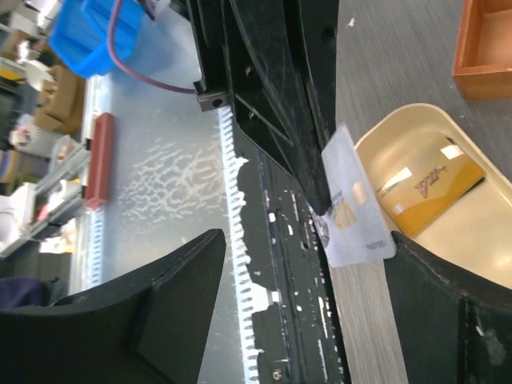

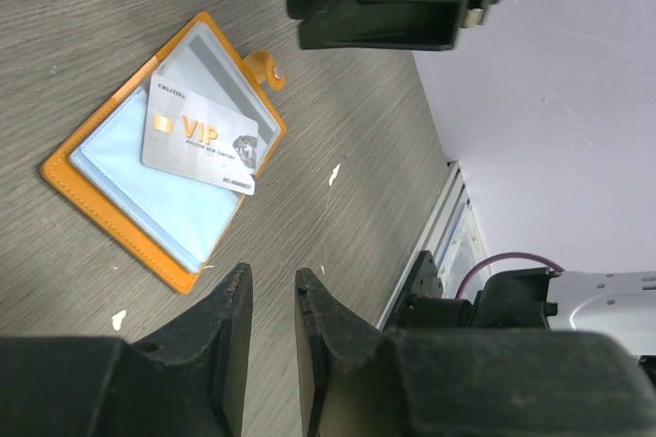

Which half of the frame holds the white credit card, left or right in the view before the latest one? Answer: right
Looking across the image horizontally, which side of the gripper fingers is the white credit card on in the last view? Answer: left
